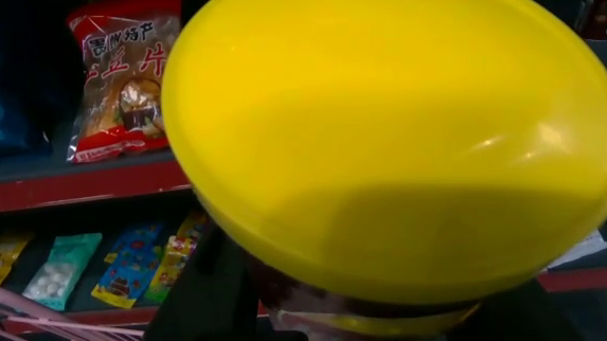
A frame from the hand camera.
* **lens-to-spot at (114, 290) distance:** 79.0 cm
* **range to the spot at (191, 235):** 87.5 cm
* **nearer of the spot at (579, 22) and the spot at (145, 285):** The spot at (579, 22)
* **the spot at (164, 261) depth beyond the spot at (584, 27):** 34.2 cm
* **lens-to-spot at (64, 300) distance:** 85.2 cm
